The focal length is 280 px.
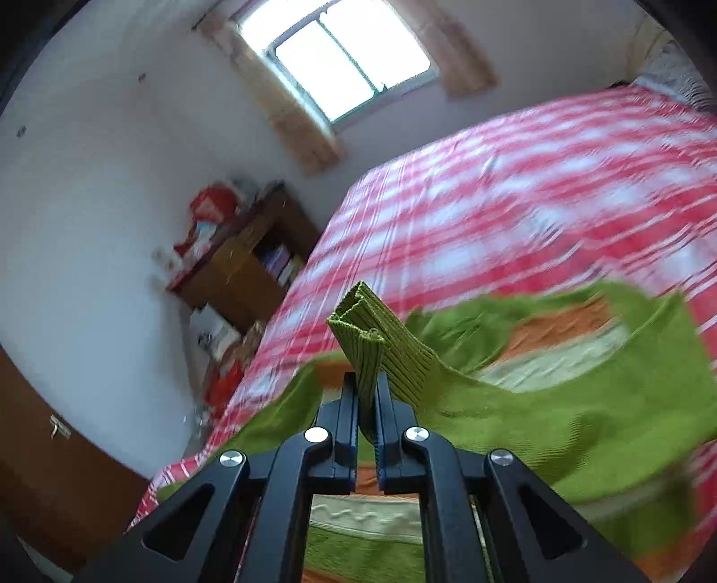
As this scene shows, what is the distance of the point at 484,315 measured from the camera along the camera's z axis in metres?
0.285

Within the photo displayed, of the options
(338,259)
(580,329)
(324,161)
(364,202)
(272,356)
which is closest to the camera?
(580,329)

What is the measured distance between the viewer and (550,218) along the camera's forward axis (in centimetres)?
32.4

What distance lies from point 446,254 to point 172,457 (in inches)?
74.48

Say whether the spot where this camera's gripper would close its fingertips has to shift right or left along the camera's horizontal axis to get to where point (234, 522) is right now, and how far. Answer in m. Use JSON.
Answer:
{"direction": "left", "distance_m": 0.033}

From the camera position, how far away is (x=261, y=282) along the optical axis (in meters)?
1.678

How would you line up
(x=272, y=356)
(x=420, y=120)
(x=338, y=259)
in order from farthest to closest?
(x=420, y=120), (x=338, y=259), (x=272, y=356)

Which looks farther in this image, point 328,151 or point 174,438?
point 328,151

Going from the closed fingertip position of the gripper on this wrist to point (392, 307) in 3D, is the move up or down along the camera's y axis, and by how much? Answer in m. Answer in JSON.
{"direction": "up", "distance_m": 0.037}

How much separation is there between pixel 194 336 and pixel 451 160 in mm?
1831

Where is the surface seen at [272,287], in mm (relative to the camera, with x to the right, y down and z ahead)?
(-578, -139, 1741)

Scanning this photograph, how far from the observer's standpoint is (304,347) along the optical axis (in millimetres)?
442

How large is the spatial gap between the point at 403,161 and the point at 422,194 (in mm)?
533

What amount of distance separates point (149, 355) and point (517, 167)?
79.37 inches

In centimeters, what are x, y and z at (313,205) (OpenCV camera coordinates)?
(-40.4, -87.6, 221.3)

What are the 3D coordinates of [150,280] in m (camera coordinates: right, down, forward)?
(-1.444, -0.189, 1.483)

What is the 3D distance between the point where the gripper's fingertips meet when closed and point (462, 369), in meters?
0.166

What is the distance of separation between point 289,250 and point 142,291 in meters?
1.182

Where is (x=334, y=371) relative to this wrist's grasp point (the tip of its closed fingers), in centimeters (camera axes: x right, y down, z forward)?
(-3.3, 3.9, 19.6)

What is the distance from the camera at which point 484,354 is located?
255mm

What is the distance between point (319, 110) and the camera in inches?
66.42

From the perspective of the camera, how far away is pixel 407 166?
968 millimetres

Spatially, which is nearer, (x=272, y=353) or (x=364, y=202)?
(x=272, y=353)

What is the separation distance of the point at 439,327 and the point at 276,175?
7.351ft

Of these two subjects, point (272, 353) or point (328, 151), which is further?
point (328, 151)

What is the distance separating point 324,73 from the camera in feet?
4.889

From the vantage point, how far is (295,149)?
5.884 feet
